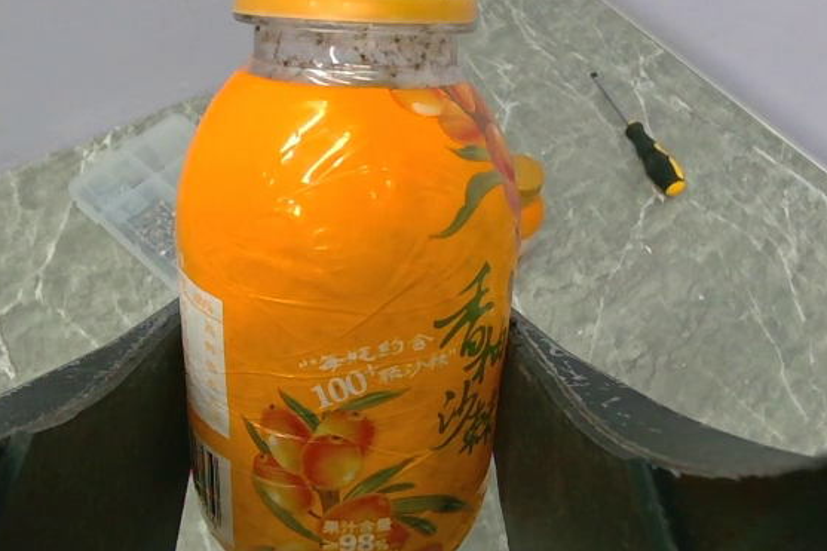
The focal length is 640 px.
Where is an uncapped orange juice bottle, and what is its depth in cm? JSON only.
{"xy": [343, 187], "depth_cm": 9.1}
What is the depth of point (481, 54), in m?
0.80
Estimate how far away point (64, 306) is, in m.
0.57
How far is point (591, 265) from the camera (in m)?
0.63
